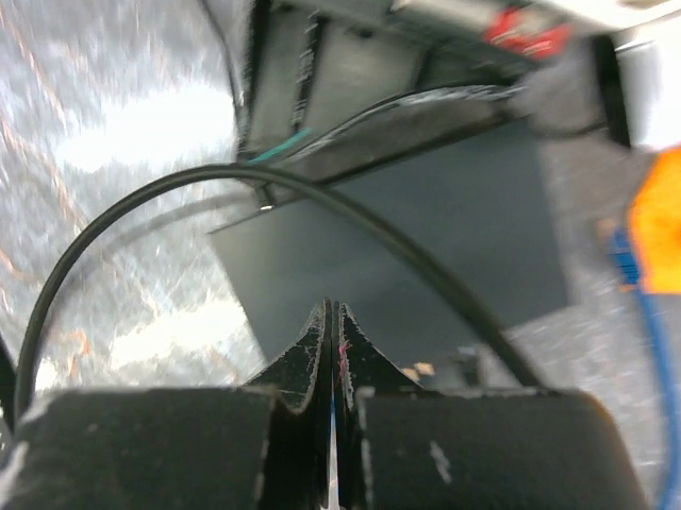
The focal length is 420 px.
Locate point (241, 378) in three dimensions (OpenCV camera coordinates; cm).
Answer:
(-5.5, 6.9, 23.2)

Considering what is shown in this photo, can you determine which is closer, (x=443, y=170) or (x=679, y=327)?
(x=443, y=170)

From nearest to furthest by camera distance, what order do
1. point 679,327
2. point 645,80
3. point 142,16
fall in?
point 645,80
point 142,16
point 679,327

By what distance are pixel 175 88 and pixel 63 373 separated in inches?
6.54

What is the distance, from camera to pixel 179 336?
0.747 ft

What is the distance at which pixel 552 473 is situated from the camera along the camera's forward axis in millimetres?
30

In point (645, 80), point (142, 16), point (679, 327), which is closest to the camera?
point (645, 80)

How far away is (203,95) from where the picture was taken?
0.21m

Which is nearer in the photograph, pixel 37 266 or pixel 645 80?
pixel 645 80

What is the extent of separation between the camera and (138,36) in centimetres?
20.7

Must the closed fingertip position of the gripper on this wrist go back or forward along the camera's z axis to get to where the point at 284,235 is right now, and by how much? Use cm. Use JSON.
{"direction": "forward", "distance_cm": 6.1}

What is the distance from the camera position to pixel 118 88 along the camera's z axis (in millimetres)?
210

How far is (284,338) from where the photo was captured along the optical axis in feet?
0.72

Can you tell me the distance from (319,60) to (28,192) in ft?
0.56

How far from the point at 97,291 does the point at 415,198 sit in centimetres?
17.5

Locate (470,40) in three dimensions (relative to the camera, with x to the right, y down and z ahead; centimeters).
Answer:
(4.1, -6.6, 12.7)

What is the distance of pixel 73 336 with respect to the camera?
22.5 centimetres

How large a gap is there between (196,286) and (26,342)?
0.318 feet

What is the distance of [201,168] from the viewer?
8.23 inches

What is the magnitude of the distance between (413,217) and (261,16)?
4.32 inches

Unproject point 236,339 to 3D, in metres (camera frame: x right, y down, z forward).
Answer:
(-0.056, 0.046, 0.229)

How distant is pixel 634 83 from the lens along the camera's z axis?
13.9 cm

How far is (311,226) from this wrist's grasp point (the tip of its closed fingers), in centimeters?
7.1

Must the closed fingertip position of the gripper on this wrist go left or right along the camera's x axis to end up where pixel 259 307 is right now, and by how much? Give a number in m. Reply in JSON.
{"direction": "left", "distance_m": 0.040}

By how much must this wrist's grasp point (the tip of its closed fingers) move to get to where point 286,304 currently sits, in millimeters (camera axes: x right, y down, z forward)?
(-25, 4, 67)

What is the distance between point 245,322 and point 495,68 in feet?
0.56
